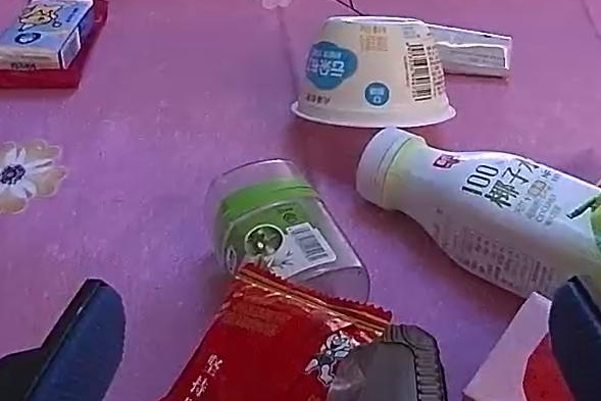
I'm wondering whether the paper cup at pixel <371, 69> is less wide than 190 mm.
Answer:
yes
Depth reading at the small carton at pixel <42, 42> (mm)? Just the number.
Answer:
387
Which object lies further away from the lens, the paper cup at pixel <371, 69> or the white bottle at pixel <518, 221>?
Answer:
paper cup
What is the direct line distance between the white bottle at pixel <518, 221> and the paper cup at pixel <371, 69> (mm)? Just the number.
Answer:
114
